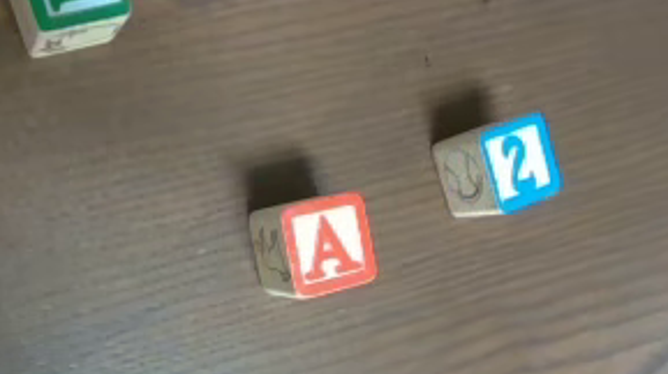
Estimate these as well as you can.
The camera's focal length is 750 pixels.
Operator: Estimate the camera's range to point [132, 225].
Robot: 24.6 cm.
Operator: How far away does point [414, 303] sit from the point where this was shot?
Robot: 29.5 cm.
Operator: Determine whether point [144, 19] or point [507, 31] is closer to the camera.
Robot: Point [144, 19].
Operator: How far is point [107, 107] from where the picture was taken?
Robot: 24.5 cm.
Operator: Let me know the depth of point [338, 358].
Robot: 27.8 cm.
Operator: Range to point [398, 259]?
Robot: 29.3 cm.
